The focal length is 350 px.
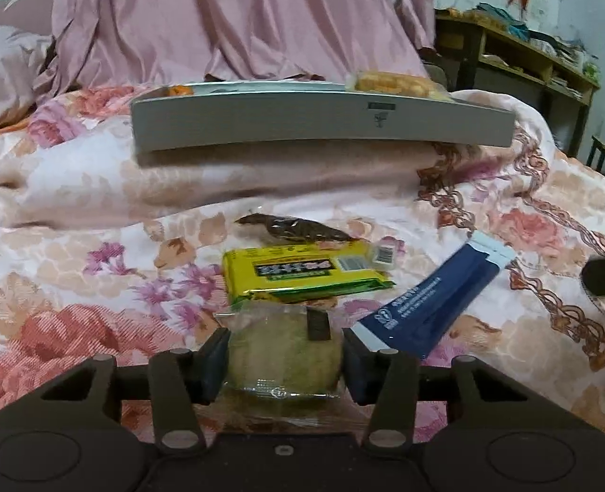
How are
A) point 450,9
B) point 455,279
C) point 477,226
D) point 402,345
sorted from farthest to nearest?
point 450,9 > point 477,226 > point 455,279 > point 402,345

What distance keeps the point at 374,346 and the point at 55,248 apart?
22.4 cm

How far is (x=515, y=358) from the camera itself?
19.1 cm

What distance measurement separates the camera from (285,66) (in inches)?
31.44

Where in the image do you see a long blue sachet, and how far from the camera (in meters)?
(432, 300), 0.222 meters

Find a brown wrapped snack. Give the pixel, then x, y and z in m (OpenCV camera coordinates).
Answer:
[297, 229], at (-0.004, -0.012, 0.267)

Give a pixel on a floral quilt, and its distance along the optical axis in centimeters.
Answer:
(45,305), 16.4 centimeters

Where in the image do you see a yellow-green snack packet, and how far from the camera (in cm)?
(304, 274), 23.0 cm

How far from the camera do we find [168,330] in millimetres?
188

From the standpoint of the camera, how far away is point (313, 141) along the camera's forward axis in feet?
0.933

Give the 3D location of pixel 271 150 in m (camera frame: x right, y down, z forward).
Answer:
(-0.024, -0.077, 0.275)

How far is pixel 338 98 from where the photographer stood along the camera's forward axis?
24.3 cm

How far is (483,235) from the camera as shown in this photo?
29.3cm

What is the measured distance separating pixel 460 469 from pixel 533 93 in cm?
230.4

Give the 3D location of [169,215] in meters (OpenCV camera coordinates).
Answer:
(-0.104, -0.025, 0.265)

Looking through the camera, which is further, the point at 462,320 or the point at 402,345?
the point at 462,320

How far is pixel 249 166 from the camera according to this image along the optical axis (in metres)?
0.273

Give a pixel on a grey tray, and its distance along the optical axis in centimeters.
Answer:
(319, 123), 25.1 centimeters

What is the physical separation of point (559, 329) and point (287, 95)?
0.874ft

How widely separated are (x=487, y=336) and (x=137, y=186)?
272 millimetres

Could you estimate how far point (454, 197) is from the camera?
1.138 feet

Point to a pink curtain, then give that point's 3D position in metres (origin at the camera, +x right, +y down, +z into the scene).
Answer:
(234, 7), at (-0.166, -0.610, 0.742)

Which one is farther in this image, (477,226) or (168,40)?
(168,40)
